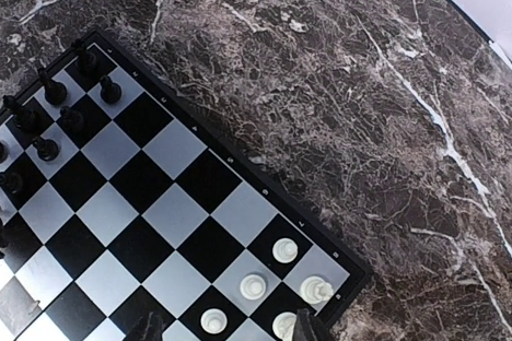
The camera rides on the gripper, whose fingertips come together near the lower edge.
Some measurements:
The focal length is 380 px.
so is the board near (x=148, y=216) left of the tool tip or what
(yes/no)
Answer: yes
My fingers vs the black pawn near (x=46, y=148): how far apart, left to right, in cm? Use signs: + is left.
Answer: 12.7
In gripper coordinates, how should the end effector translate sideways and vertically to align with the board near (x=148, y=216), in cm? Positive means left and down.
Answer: (5.2, 5.7)
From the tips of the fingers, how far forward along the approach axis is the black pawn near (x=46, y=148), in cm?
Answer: 15.4
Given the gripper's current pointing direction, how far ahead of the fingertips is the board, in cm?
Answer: 13.1
